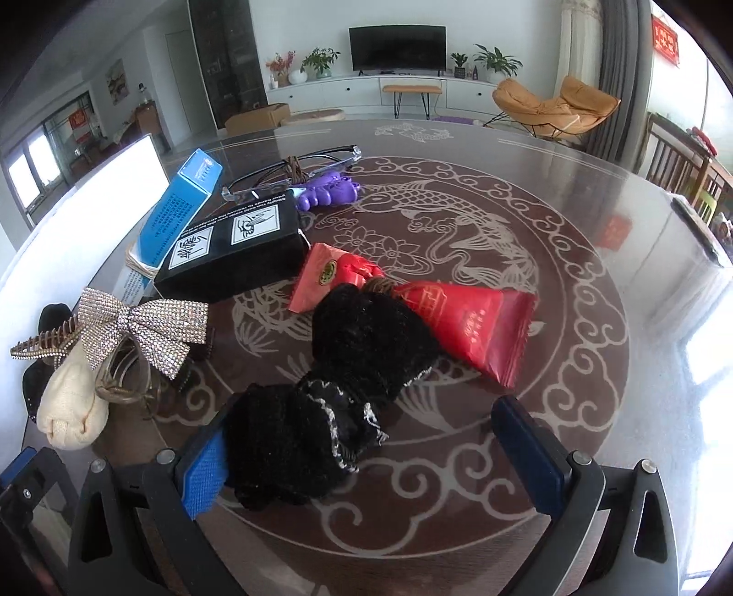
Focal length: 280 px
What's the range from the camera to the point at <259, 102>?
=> About 106.8 inches.
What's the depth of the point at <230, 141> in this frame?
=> About 20.8 inches.
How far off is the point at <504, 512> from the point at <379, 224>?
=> About 9.5 inches.
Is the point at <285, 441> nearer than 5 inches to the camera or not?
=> Yes.
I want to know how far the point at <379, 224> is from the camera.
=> About 9.8 inches.
